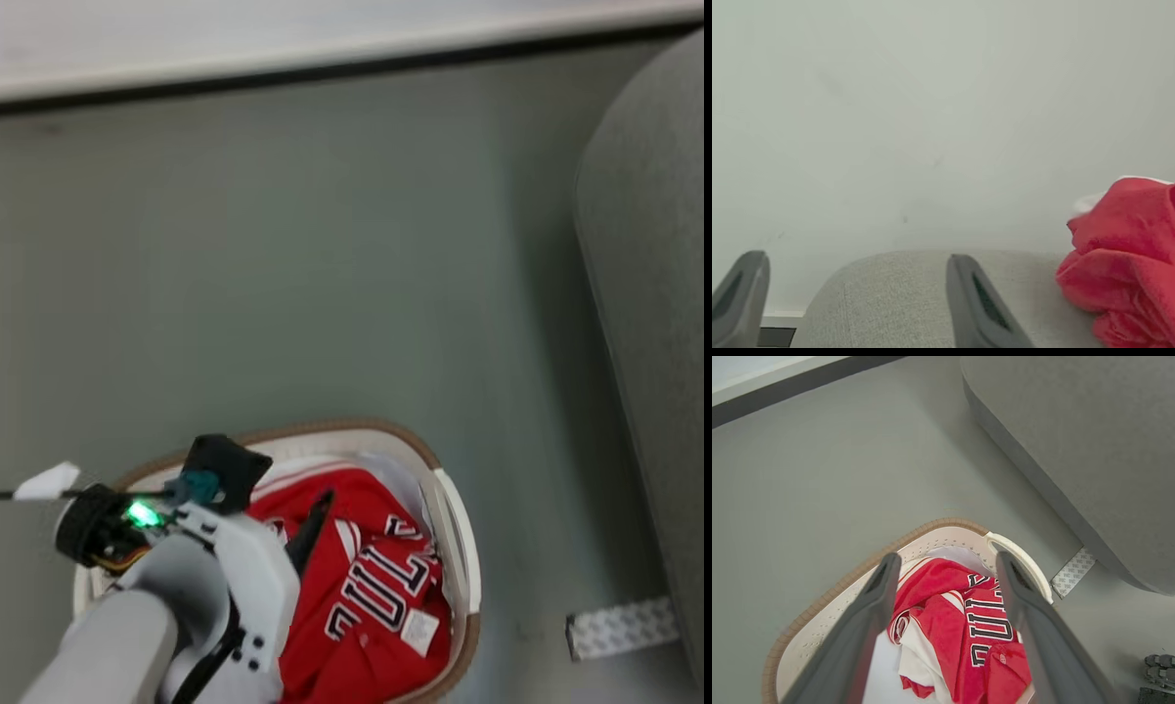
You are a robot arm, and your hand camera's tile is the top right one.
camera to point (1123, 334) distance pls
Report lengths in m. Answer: Close to 0.288 m.
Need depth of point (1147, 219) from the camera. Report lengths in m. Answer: Somewhere near 0.281 m.
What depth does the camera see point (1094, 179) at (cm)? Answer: It's about 73.7 cm away.
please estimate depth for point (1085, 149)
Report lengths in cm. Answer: Close to 71.0 cm.
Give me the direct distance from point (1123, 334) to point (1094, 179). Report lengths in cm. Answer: About 47.1 cm.
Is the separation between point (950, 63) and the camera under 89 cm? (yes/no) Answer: yes
